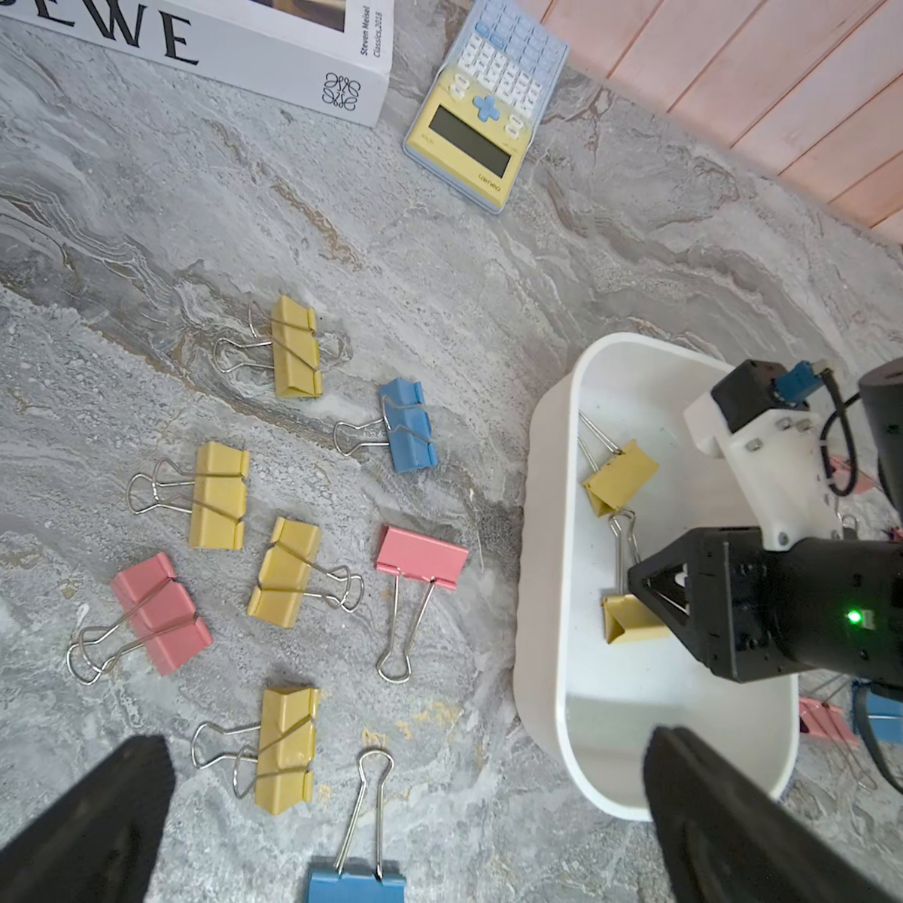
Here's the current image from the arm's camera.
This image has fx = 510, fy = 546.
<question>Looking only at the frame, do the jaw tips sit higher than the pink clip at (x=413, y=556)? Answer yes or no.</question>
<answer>no</answer>
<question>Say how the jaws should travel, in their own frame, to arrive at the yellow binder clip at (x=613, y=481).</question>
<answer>136mm right, then 73mm down, then 230mm forward</answer>
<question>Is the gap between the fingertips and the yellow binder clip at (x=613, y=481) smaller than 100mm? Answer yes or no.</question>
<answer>no</answer>
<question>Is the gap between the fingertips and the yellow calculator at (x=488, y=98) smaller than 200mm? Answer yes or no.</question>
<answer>no</answer>
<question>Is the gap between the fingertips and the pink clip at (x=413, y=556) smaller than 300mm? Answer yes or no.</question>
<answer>yes</answer>
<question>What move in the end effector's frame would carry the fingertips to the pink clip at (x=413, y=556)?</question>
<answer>3mm right, then 87mm down, then 172mm forward</answer>
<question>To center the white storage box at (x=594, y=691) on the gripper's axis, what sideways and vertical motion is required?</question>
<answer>117mm right, then 176mm down</answer>
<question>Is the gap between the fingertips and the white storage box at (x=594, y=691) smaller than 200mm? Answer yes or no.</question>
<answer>no</answer>
